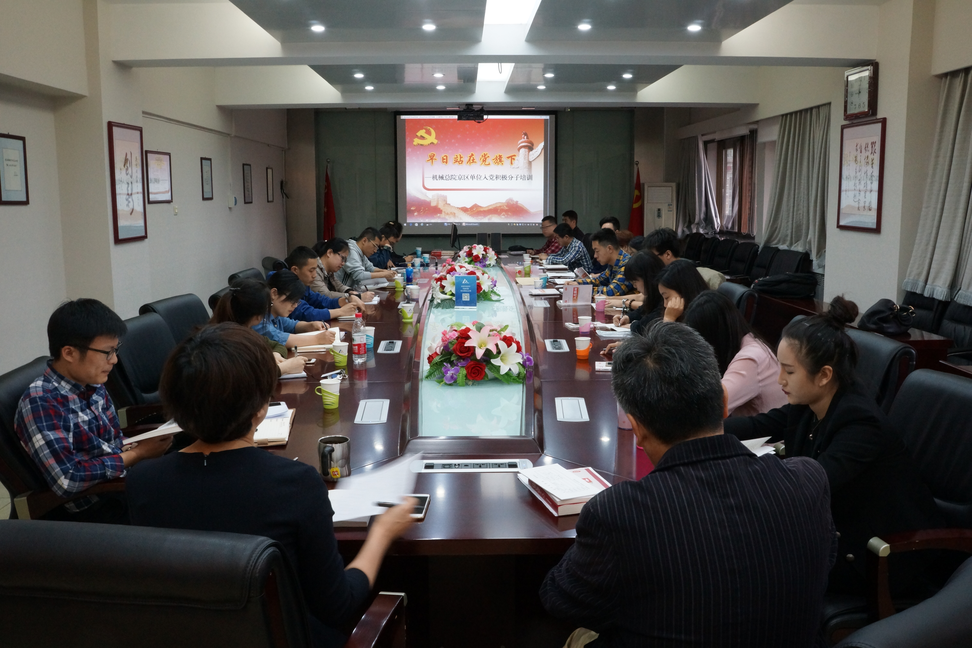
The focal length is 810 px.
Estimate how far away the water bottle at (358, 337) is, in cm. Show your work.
Edge pixels: (358, 312), (360, 368)
True size ≈ 25.8 cm
Apparent size = sqrt((360 - 358)^2 + (368 - 312)^2) = 56 px
Depth = focal length * true size / apparent size = 810 * 25.8 / 56 = 373.2 cm
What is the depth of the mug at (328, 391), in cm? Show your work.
Edge pixels: (328, 377), (328, 409)
True size ≈ 11.5 cm
Apparent size = 409 - 377 = 32 px
Depth = focal length * true size / apparent size = 810 * 11.5 / 32 = 291.1 cm
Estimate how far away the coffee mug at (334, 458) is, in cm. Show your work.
Edge pixels: (334, 435), (334, 480)
True size ≈ 12.3 cm
Apparent size = 480 - 435 = 45 px
Depth = focal length * true size / apparent size = 810 * 12.3 / 45 = 221.4 cm
